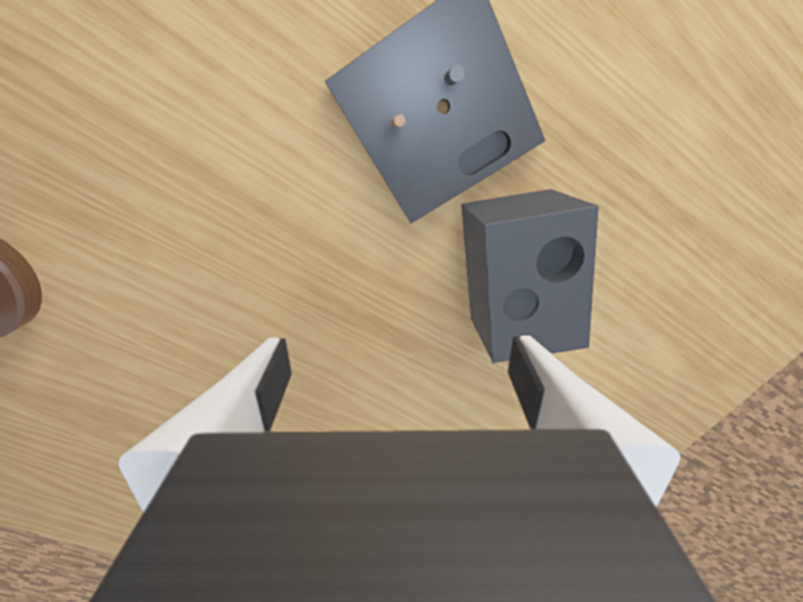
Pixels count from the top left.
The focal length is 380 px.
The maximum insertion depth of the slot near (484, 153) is 1.0 cm.
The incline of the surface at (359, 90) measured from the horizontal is 0°.
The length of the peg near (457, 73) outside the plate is 2.2 cm.
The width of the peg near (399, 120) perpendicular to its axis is 0.6 cm.
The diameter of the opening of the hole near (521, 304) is 2.5 cm.
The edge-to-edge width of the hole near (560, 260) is 3.1 cm.
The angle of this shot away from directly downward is 25°.
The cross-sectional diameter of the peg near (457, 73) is 0.9 cm.
